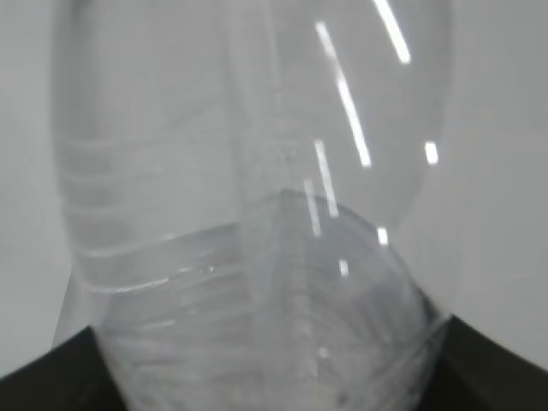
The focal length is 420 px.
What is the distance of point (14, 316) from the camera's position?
36.7 cm

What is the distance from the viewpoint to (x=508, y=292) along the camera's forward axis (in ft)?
1.100

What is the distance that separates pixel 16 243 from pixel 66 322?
4.44 inches

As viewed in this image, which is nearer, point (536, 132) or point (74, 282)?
point (536, 132)

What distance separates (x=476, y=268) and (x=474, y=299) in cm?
2.6

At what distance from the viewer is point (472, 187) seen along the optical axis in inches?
13.66

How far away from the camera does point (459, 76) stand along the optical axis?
351mm

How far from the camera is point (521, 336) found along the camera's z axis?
1.080 feet

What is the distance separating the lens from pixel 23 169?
15.59 inches

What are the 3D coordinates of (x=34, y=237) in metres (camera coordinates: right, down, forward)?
(-0.230, 0.045, 0.403)

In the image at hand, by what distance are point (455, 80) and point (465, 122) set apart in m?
0.036

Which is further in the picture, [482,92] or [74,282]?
[74,282]

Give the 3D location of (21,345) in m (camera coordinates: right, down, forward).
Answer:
(-0.224, 0.137, 0.373)

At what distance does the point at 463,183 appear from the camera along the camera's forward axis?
34.9cm

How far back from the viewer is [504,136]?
335 mm

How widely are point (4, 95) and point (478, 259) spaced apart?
436 mm

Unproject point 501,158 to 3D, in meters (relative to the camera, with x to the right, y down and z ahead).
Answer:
(0.179, -0.025, 0.337)

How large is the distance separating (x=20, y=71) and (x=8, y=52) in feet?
0.063

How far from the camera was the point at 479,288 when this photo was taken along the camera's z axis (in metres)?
0.347

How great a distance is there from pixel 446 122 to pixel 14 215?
38.5 centimetres
